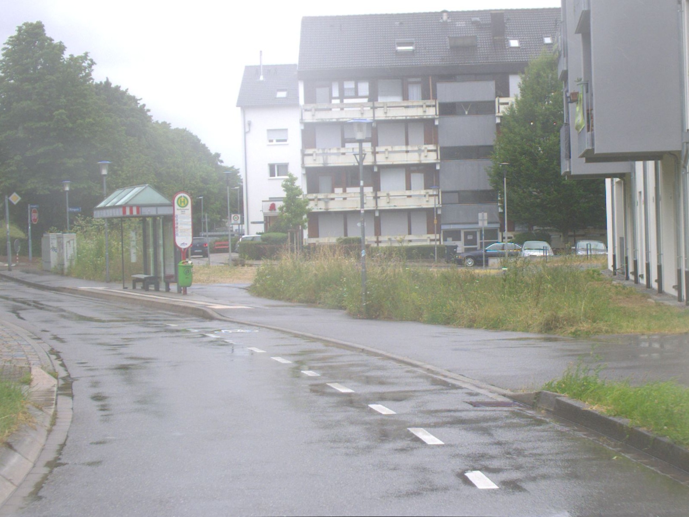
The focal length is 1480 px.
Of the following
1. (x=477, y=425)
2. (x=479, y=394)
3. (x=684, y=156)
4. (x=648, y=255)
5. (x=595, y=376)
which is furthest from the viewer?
(x=648, y=255)

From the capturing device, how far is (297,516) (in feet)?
27.2

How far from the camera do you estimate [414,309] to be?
30.4 meters

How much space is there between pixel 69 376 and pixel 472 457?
27.2 feet

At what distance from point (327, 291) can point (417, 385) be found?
2049cm

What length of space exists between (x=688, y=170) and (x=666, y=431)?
21816 mm

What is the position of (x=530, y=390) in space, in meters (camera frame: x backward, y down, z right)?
(-14.70, 1.31, 1.86)

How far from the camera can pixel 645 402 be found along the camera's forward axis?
11.4m

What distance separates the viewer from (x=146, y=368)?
4235 centimetres

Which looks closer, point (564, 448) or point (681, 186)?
point (564, 448)

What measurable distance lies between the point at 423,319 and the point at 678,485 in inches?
773

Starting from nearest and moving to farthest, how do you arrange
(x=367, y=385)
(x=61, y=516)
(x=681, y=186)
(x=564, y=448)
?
(x=61, y=516) < (x=564, y=448) < (x=367, y=385) < (x=681, y=186)

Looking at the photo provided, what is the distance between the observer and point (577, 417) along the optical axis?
12.3 m

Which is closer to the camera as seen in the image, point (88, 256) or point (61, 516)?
point (61, 516)

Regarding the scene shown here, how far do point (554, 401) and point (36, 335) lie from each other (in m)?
14.6

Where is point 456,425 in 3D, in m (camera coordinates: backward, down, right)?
(-12.07, 1.36, 0.92)

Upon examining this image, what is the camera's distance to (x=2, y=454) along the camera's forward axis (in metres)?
9.72

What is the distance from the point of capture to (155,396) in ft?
139

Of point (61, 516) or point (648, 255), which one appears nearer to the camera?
point (61, 516)

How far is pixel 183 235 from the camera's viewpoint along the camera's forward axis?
43288 millimetres

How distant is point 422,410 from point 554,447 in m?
2.58

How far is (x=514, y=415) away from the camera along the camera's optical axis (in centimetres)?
1266

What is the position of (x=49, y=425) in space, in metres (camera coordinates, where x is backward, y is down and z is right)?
(-12.04, 1.35, -2.40)
